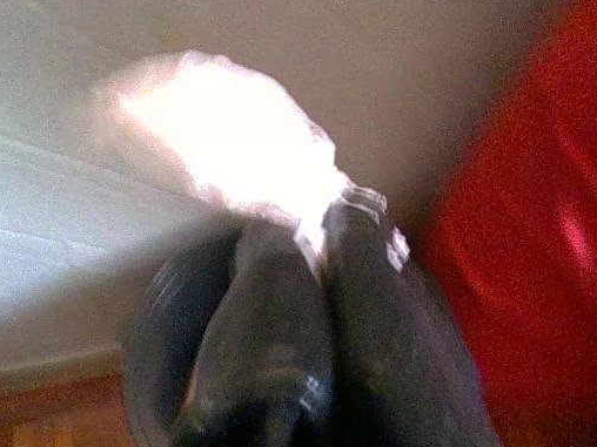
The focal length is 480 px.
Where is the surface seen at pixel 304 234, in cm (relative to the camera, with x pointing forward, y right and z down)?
(7.6, 0.1, 0.2)

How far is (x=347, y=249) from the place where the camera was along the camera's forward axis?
7.1 cm

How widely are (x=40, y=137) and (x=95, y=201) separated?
0.081 meters

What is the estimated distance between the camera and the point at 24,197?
37.4 cm

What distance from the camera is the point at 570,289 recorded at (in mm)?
369

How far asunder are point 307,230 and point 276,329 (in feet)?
0.079

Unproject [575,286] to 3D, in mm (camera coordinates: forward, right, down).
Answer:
(365, 216, 50)

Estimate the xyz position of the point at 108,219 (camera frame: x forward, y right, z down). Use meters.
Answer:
(0.420, -0.170, -0.003)

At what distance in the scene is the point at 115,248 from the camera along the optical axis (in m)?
0.457

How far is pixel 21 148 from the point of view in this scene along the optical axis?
331 millimetres

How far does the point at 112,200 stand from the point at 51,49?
146mm

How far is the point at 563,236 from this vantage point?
35.6cm

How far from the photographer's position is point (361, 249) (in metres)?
0.071

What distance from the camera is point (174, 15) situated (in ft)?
0.909

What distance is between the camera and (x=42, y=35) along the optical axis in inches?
10.71
